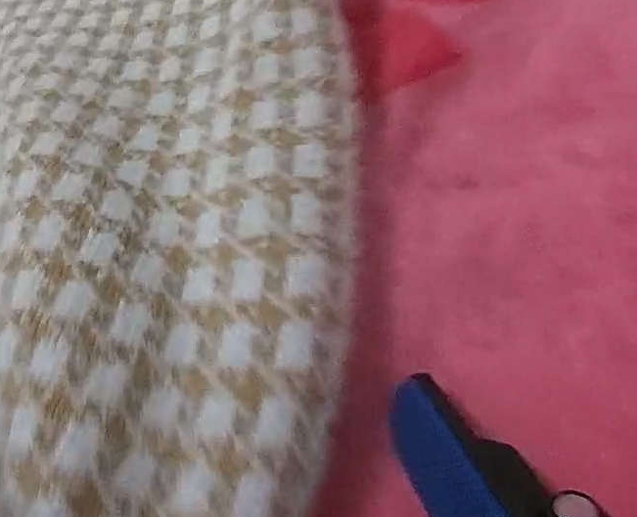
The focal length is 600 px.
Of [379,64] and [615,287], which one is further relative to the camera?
[379,64]

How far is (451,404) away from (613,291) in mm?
40

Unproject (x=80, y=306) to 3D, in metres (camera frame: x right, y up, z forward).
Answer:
(-0.044, -0.009, 0.108)

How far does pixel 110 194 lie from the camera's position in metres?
0.124

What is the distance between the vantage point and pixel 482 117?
0.455ft

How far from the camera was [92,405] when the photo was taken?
99mm

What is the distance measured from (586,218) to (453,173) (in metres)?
0.033

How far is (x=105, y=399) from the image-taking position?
0.328ft

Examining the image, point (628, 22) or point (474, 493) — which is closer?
point (474, 493)

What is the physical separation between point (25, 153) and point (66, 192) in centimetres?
2.0

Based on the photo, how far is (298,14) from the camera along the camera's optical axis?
0.467ft

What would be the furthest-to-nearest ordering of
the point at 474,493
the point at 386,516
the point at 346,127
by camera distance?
the point at 346,127 → the point at 386,516 → the point at 474,493

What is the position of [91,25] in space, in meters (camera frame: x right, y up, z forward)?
(-0.068, 0.073, 0.168)

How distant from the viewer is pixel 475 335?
11.7cm

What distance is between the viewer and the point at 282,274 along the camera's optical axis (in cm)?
11.2

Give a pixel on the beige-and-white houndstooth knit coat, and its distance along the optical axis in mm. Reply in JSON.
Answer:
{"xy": [112, 209], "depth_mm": 123}

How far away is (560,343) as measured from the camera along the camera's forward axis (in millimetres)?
110
